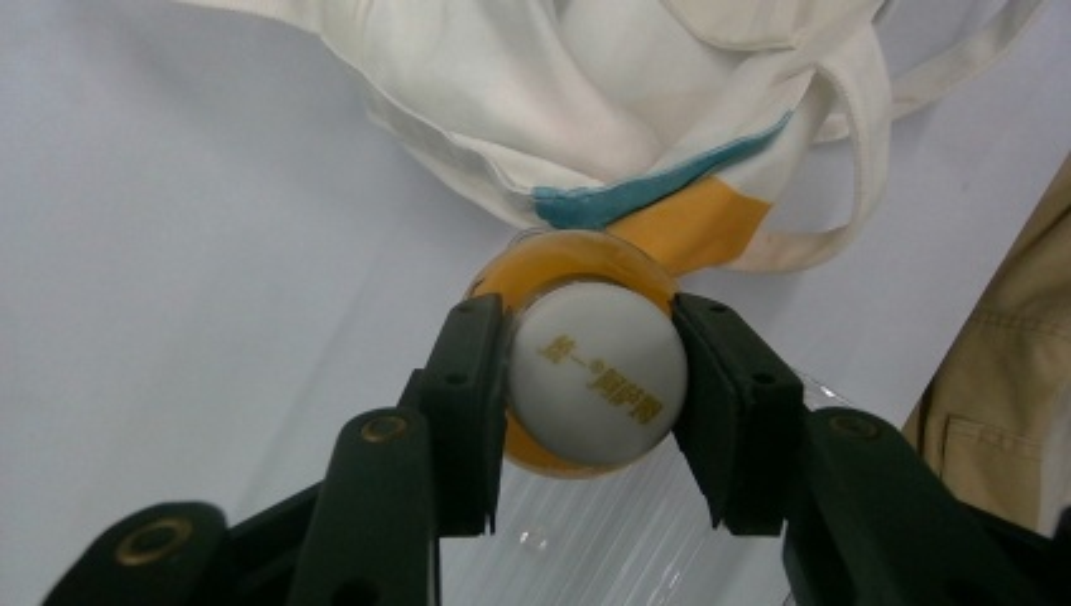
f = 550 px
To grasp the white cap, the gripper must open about 3 cm.
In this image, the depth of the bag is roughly 20 cm.
